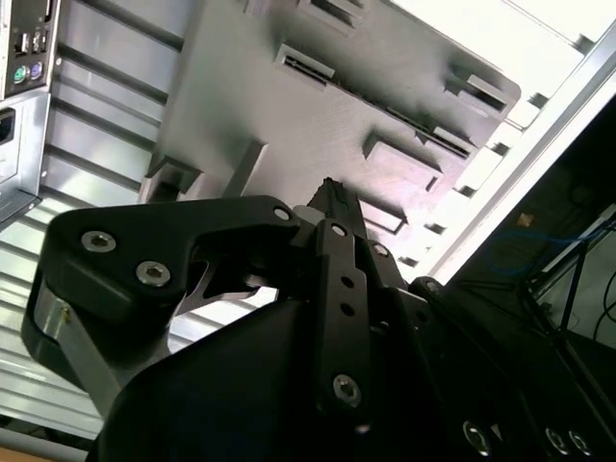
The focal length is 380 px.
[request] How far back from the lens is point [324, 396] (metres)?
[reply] 0.06 metres.
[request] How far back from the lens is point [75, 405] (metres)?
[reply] 0.47 metres.
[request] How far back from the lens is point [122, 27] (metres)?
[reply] 0.25 metres.
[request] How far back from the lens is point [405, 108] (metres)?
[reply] 0.26 metres.
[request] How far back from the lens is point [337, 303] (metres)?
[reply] 0.09 metres.
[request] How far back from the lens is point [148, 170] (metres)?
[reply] 0.30 metres.
